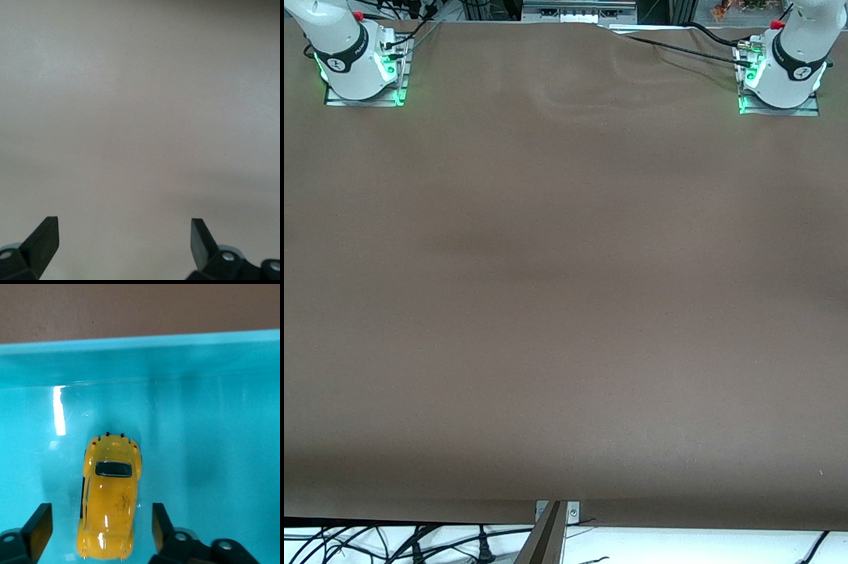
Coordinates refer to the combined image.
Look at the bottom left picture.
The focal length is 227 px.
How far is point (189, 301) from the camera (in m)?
0.182
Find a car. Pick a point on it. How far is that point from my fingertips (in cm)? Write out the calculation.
Where the fingertips would meet: pixel (102, 511), depth ≈ 16.4 cm
Car: pixel (107, 497), depth ≈ 15.2 cm
Ahead = object depth - fingertip depth = 15.2 - 16.4 = -1.2 cm
Right of the fingertips ≈ 0.5 cm
Down from the fingertips ≈ -1.5 cm
Straight-line distance = √(ahead² + right² + down²) = √((-1.2)² + 0.5² + (-1.5)²) = 2.0 cm
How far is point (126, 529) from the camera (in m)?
0.155
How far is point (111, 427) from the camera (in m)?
0.186
